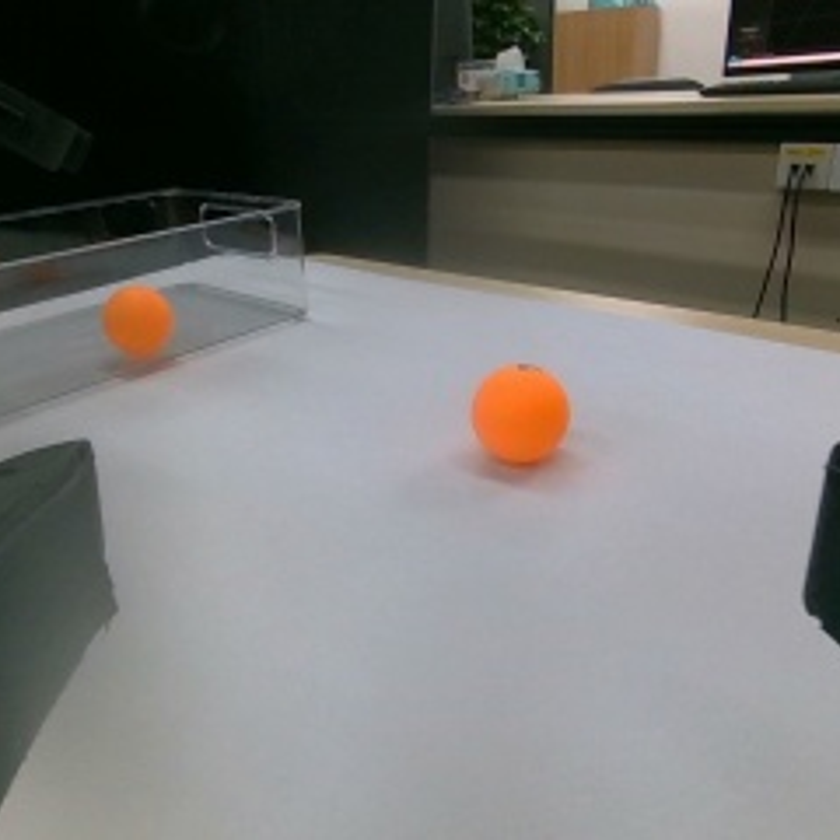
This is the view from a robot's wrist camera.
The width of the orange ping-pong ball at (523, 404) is 1.4 inches.
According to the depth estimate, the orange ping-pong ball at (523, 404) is 11.6 inches from the camera.
